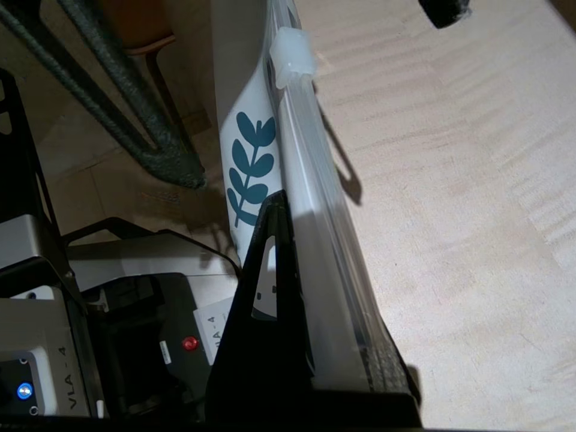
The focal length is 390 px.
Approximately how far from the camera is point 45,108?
1.143m

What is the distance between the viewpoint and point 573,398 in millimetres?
187

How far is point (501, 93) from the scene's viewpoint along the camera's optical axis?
22.7 centimetres

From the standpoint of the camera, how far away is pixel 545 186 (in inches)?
8.37

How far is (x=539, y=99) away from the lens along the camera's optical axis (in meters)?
0.225

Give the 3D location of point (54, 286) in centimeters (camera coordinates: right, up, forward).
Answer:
(-26.2, -7.9, 41.3)

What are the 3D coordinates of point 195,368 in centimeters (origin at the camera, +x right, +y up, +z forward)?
(-16.4, -26.9, 67.0)

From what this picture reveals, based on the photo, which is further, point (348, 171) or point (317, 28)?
point (317, 28)

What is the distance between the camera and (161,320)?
27.73 inches

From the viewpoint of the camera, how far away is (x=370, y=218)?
21.2 centimetres

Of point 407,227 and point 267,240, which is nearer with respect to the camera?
point 267,240

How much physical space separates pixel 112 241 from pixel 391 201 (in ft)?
2.197

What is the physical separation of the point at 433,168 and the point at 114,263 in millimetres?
667

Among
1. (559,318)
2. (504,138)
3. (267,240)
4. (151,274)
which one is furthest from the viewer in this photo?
(151,274)

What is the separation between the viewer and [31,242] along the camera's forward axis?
1.320 feet

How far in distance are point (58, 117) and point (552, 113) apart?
1260 mm

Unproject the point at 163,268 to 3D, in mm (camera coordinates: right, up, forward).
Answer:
(-237, -99, 719)

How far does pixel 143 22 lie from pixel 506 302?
0.636m

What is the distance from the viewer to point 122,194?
1.029 meters

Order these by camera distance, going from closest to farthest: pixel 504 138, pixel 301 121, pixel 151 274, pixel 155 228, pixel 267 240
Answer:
pixel 301 121 → pixel 267 240 → pixel 504 138 → pixel 151 274 → pixel 155 228

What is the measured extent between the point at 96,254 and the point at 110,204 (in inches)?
12.87

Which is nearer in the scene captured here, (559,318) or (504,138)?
(559,318)

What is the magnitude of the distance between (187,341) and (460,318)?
0.578 m
